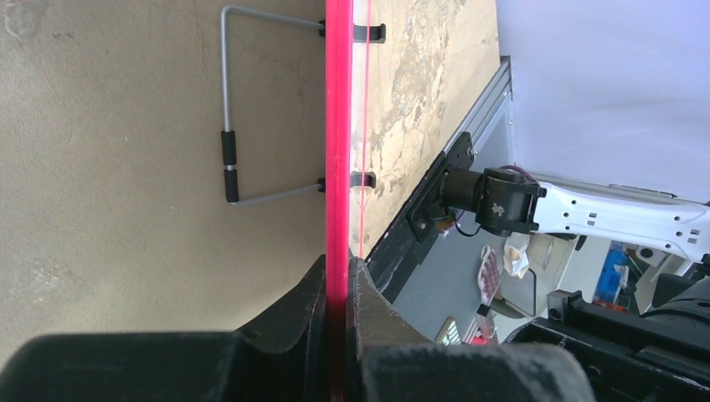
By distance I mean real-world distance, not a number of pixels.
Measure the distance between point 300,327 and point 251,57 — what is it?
0.262 meters

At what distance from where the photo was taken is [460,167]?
61.7cm

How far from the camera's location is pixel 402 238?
530mm

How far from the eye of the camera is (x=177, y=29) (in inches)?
9.38

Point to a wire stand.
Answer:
[226, 160]

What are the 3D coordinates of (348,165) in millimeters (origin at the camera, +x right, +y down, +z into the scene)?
(-3, -10, 89)

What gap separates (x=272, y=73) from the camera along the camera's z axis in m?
0.302

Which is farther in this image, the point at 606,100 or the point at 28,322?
the point at 606,100

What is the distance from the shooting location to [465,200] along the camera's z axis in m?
0.542

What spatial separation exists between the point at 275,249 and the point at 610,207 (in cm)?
40.7

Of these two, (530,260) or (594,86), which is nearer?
(594,86)

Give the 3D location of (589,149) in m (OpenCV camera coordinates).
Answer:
(0.464, -0.111, 0.725)

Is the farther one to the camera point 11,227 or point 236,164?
point 236,164

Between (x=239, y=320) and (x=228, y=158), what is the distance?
15.4cm

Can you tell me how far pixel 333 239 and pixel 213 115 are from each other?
0.220 m

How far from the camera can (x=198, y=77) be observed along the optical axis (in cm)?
25.6

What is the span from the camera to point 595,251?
249.1 cm

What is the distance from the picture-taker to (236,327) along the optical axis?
1.101 ft
